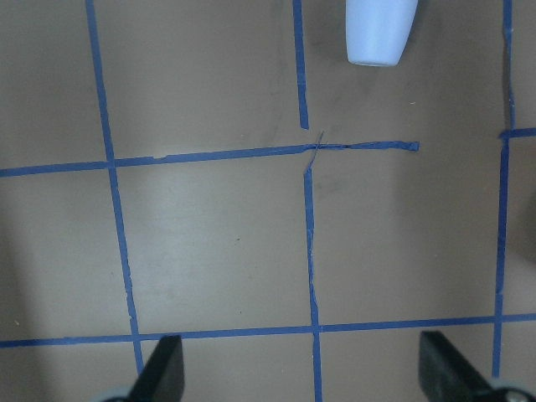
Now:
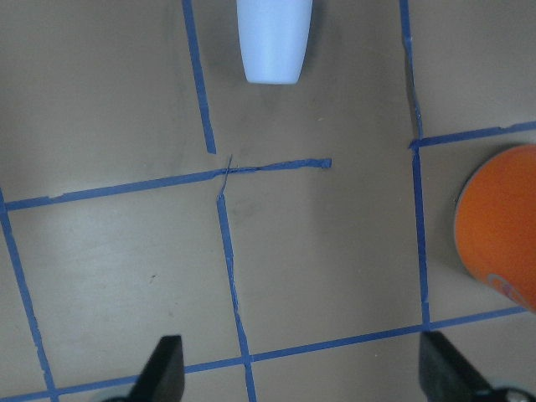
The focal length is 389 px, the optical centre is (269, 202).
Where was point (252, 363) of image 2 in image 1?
[320, 334]
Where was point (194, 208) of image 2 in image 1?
[282, 179]
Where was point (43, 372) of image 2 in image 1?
[130, 317]
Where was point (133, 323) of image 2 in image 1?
[215, 282]
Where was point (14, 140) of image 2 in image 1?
[129, 103]
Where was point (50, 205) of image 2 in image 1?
[154, 165]
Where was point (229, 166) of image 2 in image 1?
[320, 142]
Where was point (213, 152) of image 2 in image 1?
[306, 127]
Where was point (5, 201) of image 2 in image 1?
[115, 158]
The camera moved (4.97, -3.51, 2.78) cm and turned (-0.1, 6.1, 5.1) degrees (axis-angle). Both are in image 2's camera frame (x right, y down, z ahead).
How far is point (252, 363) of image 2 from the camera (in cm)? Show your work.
Match in image 1: (320, 334)
Lens distortion: small
Without the rotation = (320, 334) rotated by (0.1, -6.1, -5.1) degrees = (290, 329)
Shift in x = 290 - 252 = 38 px
Pixels from centre = 290 - 269 = 21 px
Depth = (focal length × move right - pixels from centre × move ahead) / shift = (389 × 4.97 - 21 × 2.78) / 38 = (1933.33 - 58.38) / 38 = 1874.95 / 38 = 49.3 cm
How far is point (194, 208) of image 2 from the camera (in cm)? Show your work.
Match in image 1: (282, 179)
Lens distortion: small
Without the rotation = (282, 179) rotated by (0.1, -6.1, -5.1) degrees = (238, 179)
Shift in x = 238 - 194 = 44 px
Pixels from centre = 238 - 269 = -31 px
Depth = (focal length × move right - pixels from centre × move ahead) / shift = (389 × 4.97 - (-31) × 2.78) / 44 = (1933.33 - (-86.18)) / 44 = 2019.51 / 44 = 45.9 cm
